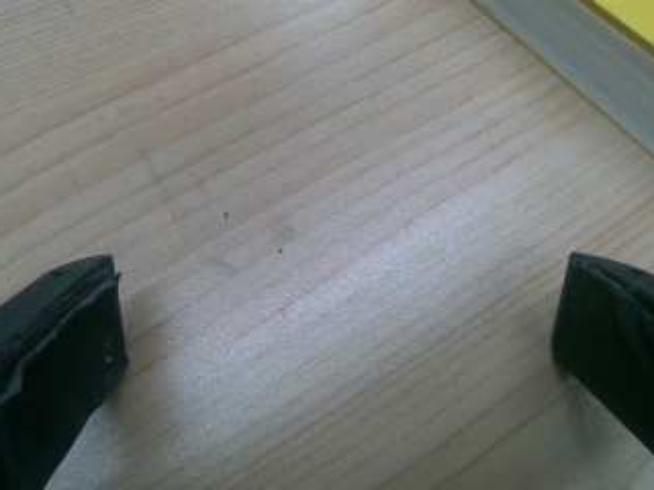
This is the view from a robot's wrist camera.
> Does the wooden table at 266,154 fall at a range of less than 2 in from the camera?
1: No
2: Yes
1: No
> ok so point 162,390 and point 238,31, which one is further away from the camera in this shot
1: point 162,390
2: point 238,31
2: point 238,31
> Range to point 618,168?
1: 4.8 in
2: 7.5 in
1: 4.8 in
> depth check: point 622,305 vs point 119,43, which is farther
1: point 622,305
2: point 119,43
2: point 119,43
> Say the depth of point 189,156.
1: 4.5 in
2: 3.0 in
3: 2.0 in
1: 4.5 in
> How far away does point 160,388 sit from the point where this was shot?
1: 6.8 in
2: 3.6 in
2: 3.6 in
